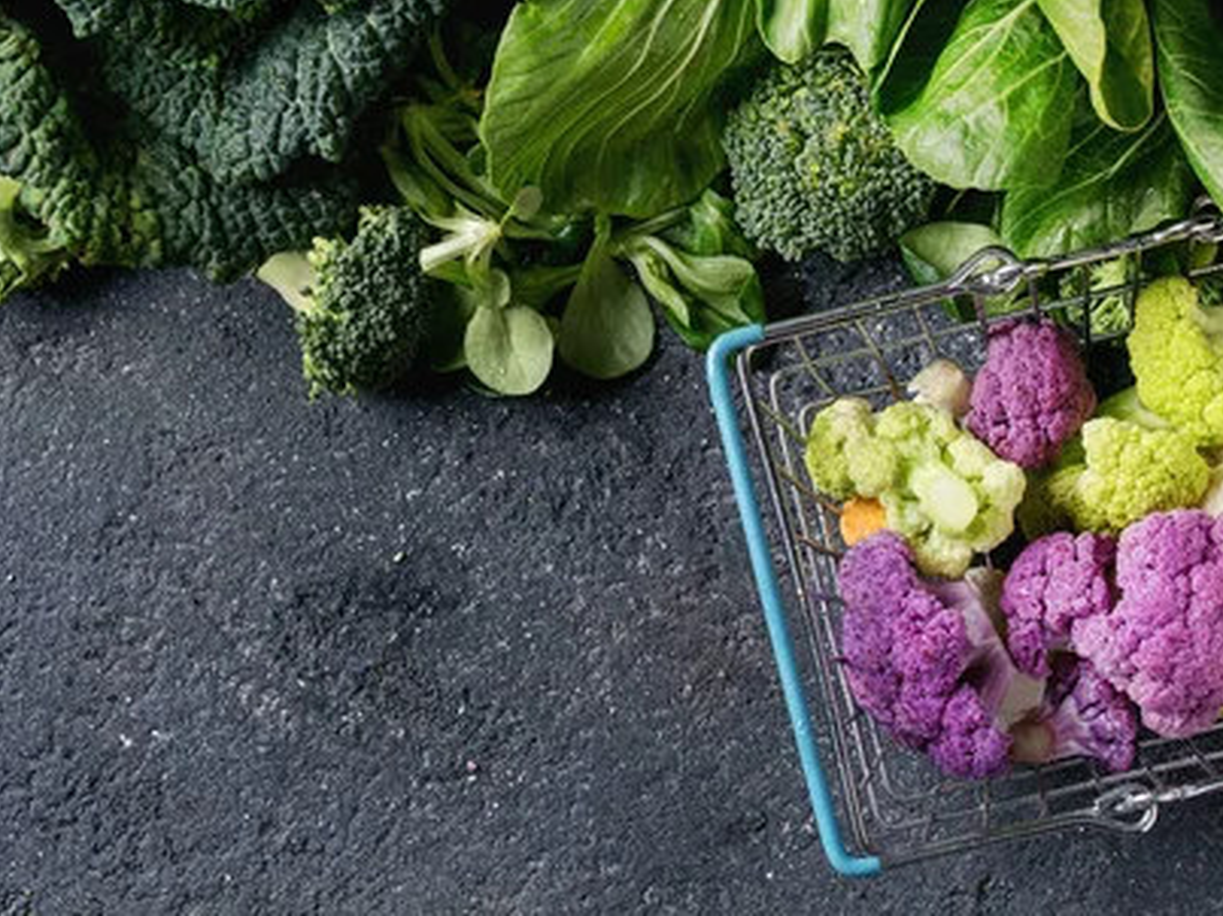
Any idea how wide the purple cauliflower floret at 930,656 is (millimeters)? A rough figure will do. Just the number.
43
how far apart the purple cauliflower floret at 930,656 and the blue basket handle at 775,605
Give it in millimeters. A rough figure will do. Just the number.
51
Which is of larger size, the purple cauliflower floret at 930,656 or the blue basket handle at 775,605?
blue basket handle
